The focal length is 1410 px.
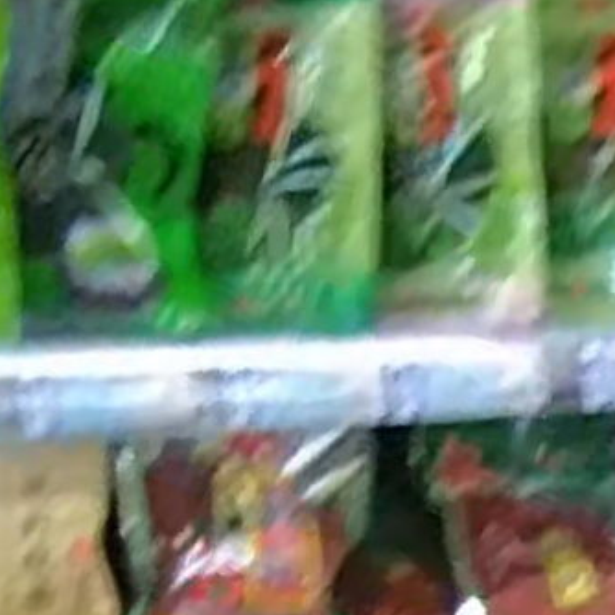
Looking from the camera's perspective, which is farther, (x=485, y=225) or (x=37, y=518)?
(x=485, y=225)

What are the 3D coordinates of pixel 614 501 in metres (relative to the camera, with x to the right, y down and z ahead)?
(0.205, 0.131, 0.963)

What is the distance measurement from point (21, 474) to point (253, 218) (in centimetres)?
20.5

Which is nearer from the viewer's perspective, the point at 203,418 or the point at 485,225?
the point at 203,418

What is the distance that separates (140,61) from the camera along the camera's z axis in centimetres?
77.6

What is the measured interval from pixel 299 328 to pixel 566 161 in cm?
21.1

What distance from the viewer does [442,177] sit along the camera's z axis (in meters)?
0.851

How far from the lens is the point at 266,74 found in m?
0.822

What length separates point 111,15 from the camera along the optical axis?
0.780m

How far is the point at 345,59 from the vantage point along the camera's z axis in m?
0.815

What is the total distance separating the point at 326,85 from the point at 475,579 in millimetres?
316

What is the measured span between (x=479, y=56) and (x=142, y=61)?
20.6 cm

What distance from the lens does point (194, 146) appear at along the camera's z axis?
31.32 inches

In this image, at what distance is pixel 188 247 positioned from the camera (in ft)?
2.624

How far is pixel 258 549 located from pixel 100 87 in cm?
27.3

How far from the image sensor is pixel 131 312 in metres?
0.777

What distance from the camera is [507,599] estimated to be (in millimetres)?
878

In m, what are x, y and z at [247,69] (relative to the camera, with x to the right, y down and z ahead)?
(-0.035, -0.135, 0.814)

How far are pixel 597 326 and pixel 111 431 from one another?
0.987 ft

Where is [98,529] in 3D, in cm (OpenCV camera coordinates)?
(-11.1, 11.8, 74.0)
